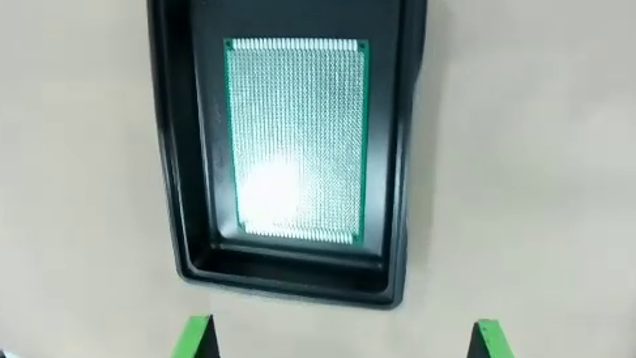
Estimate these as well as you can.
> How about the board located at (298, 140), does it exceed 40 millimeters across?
Yes.
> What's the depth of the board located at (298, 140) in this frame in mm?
261 millimeters.
